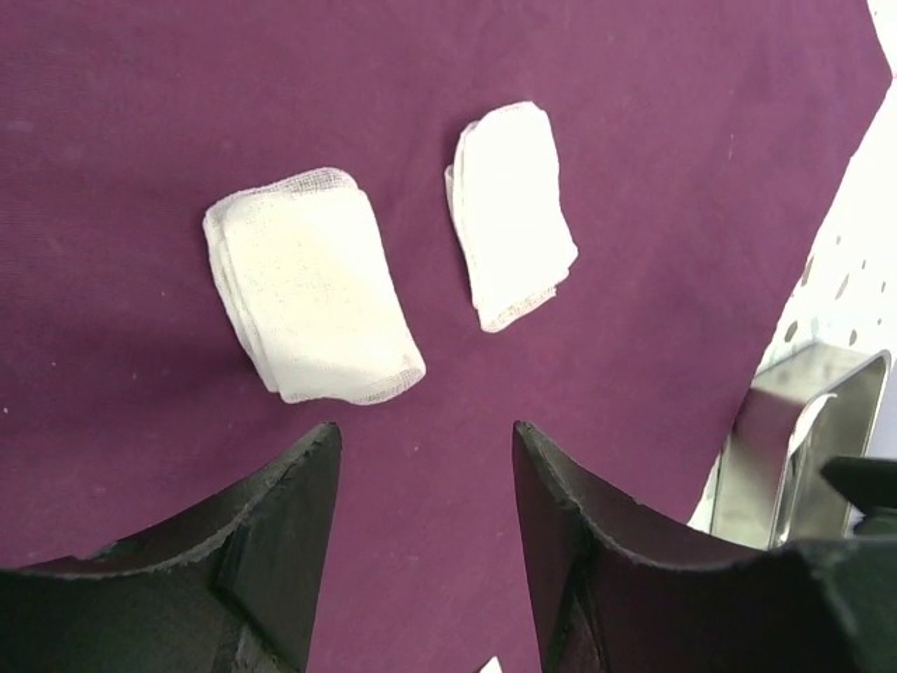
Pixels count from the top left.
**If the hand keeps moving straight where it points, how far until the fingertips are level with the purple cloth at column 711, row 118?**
About 7.1 in.

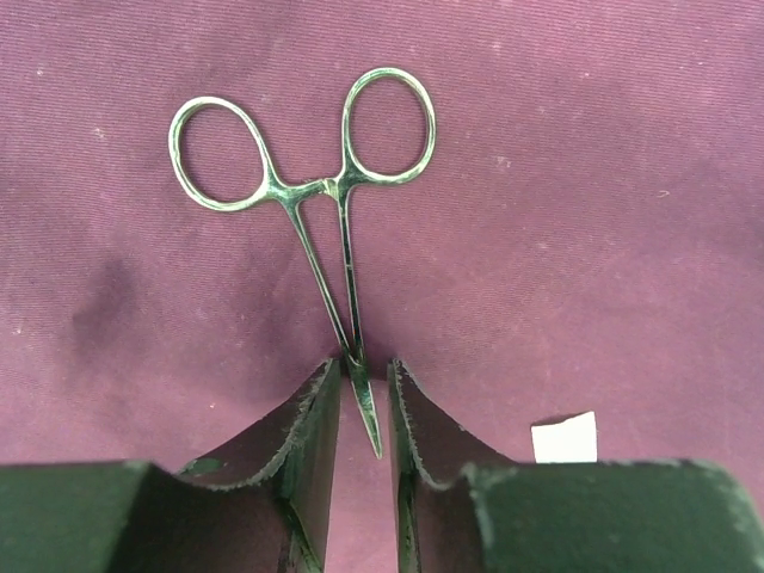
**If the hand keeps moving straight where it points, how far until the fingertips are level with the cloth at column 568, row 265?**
About 0.7 in.

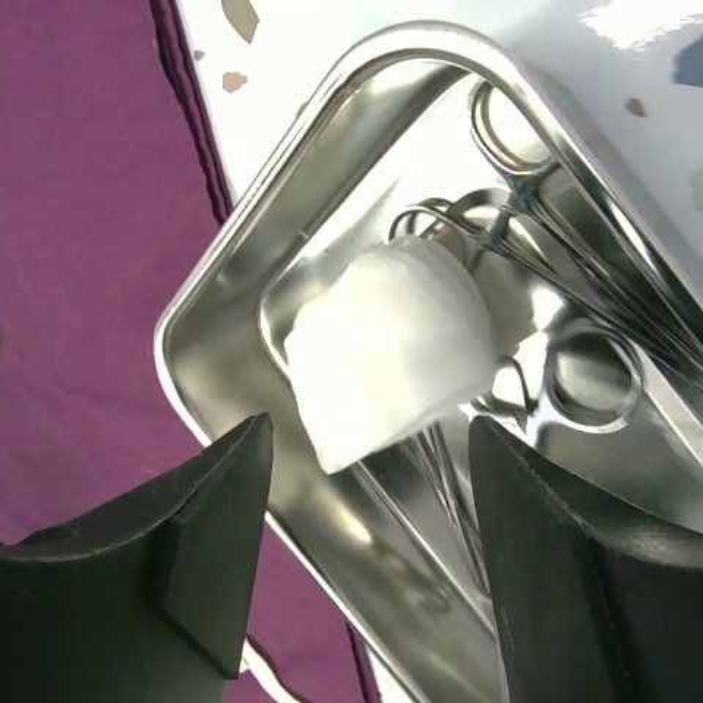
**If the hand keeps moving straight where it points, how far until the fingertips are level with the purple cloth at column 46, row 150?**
About 5.7 in.

